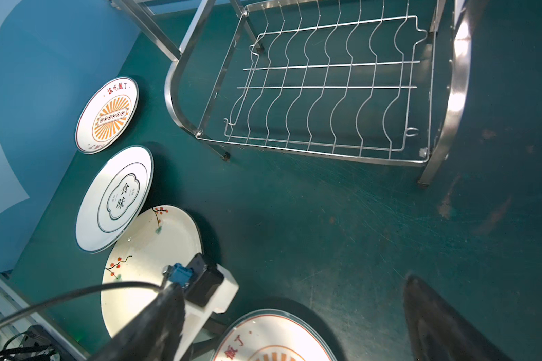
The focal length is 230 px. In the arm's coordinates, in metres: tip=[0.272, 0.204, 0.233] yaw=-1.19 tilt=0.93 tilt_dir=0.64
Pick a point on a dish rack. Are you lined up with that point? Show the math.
Dish rack: at (323, 84)
Going straight down, the gripper lands at: (342, 277)
Offset right in the image ≈ -0.002 m
Offset up in the image ≈ 0.278 m
Image right, in the arm's axes = (cos(yaw), sin(yaw)) = (cos(-1.19), sin(-1.19)) = (0.372, -0.928)
Image up, in the arm's axes = (-sin(yaw), cos(yaw)) = (0.928, 0.372)
Move = offset right × image right + offset up × image up = -0.002 × (0.372, -0.928) + 0.278 × (0.928, 0.372) = (0.257, 0.105) m
Target = tip + move = (0.272, 0.204) + (0.257, 0.105) = (0.529, 0.309) m
Length of the move = √(0.257² + 0.105²) = 0.278 m
Lined up (within 0.02 m)? 0.278 ≥ 0.02, so no
